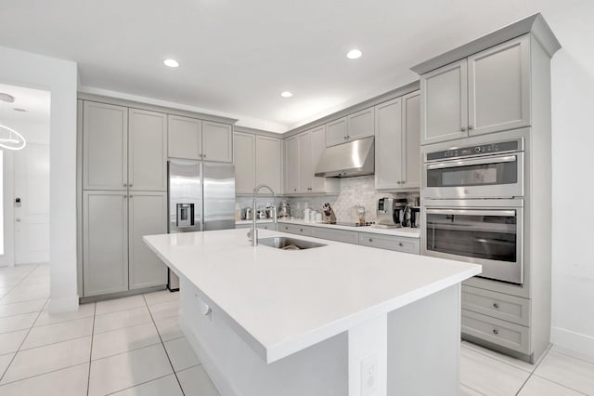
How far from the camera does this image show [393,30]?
2352 millimetres

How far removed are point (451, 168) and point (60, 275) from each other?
394cm

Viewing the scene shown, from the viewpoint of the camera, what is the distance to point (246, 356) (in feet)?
4.69

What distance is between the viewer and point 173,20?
2.24m

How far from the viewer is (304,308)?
2.68 feet

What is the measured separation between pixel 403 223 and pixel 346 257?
1.97 meters

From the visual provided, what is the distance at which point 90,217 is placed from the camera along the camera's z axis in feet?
10.6

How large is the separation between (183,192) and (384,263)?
10.0 ft

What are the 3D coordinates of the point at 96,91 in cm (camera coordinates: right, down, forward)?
(-252, -134, 355)

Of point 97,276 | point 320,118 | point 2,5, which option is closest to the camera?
point 2,5

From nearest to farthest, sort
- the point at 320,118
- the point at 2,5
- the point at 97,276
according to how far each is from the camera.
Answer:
the point at 2,5 < the point at 97,276 < the point at 320,118

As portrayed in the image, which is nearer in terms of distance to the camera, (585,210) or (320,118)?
(585,210)

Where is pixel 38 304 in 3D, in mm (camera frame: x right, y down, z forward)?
(-2918, 1200, 3174)

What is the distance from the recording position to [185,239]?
7.26 ft

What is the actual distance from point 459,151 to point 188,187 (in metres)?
3.16

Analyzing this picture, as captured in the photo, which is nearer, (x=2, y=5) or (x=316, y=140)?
(x=2, y=5)

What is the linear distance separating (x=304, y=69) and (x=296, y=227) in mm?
2190

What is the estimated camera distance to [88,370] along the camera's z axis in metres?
1.95

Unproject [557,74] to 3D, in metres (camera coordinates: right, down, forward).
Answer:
(2.06, -0.97, 2.23)

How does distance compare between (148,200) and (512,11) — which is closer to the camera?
(512,11)

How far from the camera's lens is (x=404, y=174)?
3.08 meters

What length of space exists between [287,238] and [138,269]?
2313mm

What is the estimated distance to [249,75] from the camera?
3232mm
